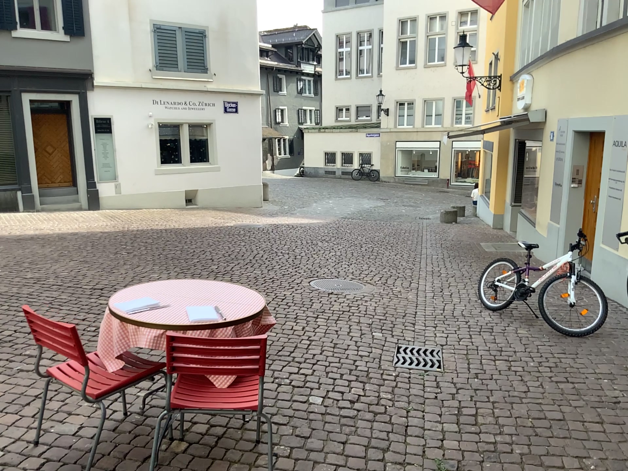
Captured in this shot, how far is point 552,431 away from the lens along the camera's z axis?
3.02 meters

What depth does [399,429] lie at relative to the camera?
3.03 m

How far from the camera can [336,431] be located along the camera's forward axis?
2.97 m

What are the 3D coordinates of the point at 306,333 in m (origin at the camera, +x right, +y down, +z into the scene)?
(-0.02, 0.88, 4.70)

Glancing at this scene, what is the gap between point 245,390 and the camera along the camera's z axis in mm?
2330

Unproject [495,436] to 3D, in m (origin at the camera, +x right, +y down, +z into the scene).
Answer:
(1.06, 1.14, 2.95)

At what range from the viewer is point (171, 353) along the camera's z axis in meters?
2.22

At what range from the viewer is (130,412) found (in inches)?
120

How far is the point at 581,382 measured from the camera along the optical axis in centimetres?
373

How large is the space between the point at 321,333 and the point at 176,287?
6.71ft

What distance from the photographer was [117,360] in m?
2.51

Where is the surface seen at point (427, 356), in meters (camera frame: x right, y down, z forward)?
(0.97, 0.98, 4.28)

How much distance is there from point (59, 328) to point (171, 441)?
2.80 ft

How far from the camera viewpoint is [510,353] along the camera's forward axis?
435cm
